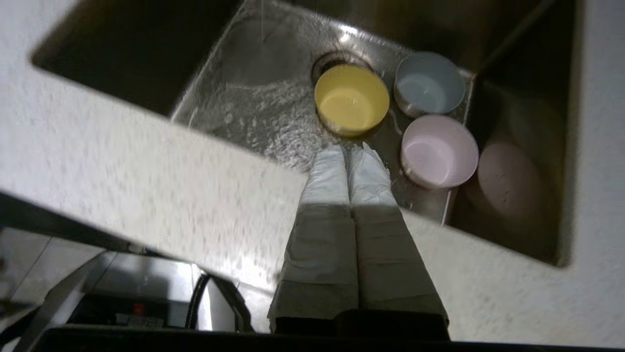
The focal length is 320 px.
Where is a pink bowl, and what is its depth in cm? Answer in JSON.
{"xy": [439, 151], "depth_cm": 46.1}
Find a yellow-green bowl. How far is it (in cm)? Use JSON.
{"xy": [352, 99], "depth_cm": 49.4}
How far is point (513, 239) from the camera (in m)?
0.315
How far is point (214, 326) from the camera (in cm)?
71.7
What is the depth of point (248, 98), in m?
0.509
